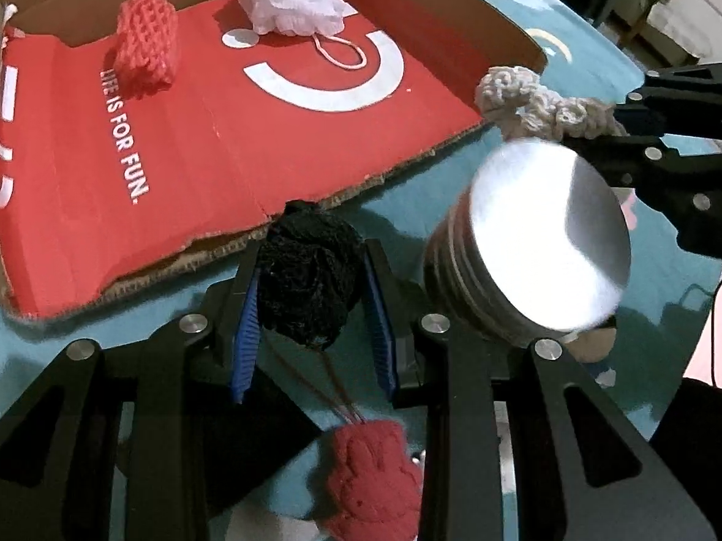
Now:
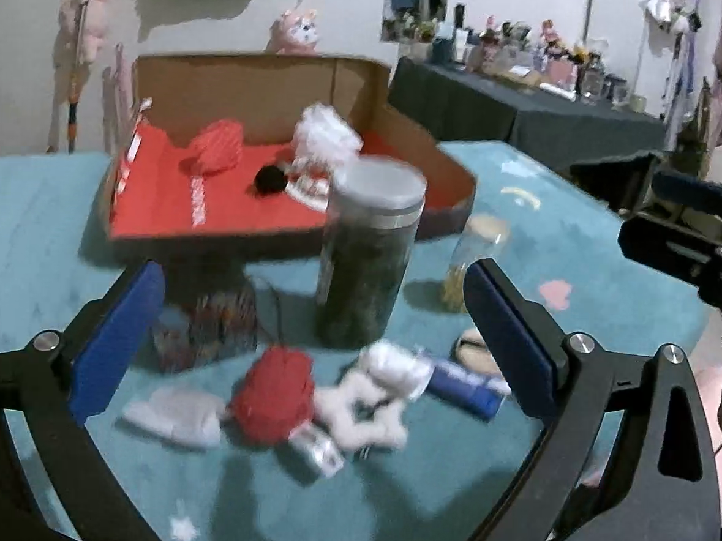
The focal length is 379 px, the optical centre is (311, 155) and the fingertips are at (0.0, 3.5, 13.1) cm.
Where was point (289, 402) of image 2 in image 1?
[408, 526]
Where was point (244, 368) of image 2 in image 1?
[309, 463]
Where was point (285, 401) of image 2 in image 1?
[403, 528]
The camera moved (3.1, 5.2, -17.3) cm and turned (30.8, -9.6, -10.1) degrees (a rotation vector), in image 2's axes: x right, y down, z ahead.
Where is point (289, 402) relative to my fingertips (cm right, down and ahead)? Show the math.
Same point in image 1: (408, 526)
Lens distortion: too large to triangulate
Depth ≈ 17.4 cm
Right of the camera ≈ -1.2 cm
Down from the camera ≈ 13.4 cm
Offset = (right, down, depth) − fingertips = (-1.2, 13.4, 17.4) − (0.0, 3.5, 13.1) = (-1.2, 9.9, 4.3) cm
If I closed now, would that point be between the fingertips? no
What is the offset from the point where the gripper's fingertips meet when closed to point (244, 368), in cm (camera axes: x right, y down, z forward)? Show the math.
Same point in image 1: (309, 463)
Lens distortion: too large to triangulate
Depth ≈ 22.0 cm
Right of the camera ≈ -4.5 cm
Down from the camera ≈ 14.2 cm
Offset = (right, down, depth) − fingertips = (-4.5, 14.2, 22.0) − (0.0, 3.5, 13.1) = (-4.5, 10.7, 8.9) cm
If I closed now, would that point be between the fingertips? no
